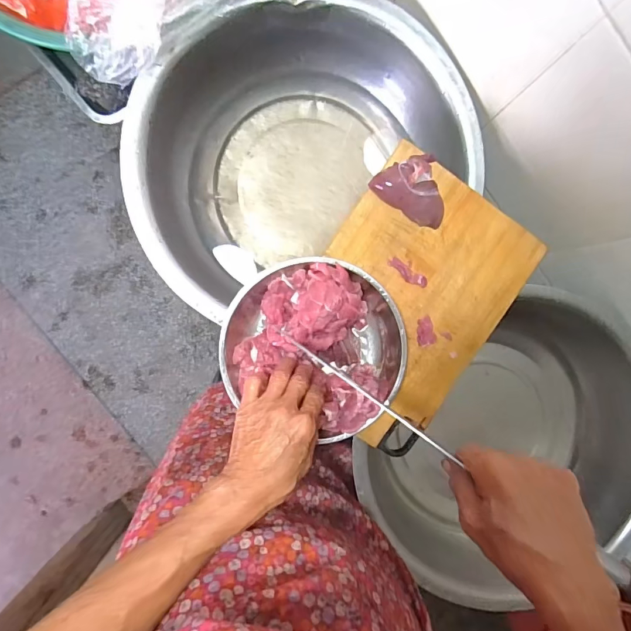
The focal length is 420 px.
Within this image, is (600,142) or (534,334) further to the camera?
(534,334)

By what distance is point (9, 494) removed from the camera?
46.32 inches

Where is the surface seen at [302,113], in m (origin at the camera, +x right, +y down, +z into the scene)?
(-0.019, -0.298, 0.622)

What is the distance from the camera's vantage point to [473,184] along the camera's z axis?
1.762ft

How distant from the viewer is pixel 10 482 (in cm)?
116.9

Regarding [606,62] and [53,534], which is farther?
[53,534]

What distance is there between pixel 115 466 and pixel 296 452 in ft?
3.212

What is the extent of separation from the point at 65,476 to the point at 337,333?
1.062 m

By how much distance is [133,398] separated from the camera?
115.7cm

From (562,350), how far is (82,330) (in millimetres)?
1123

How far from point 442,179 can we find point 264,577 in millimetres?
461

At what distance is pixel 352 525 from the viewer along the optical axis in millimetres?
480

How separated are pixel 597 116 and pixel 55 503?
1.443 m

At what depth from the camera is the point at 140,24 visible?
456 millimetres

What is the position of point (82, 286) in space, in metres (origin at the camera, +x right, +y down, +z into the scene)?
(-0.615, -0.077, 1.140)

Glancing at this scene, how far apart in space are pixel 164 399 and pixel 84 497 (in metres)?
0.348

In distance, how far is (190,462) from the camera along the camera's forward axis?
481mm

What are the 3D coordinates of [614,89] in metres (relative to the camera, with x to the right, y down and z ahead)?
(0.274, -0.207, 0.371)

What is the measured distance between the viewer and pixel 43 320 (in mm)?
1127

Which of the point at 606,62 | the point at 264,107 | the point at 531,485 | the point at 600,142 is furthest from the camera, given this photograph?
the point at 264,107

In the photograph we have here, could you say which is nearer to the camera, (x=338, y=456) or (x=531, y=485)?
(x=531, y=485)

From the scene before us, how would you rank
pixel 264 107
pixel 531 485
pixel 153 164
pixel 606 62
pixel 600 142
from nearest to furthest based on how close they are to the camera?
pixel 531 485, pixel 606 62, pixel 600 142, pixel 153 164, pixel 264 107

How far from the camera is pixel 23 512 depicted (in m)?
1.172
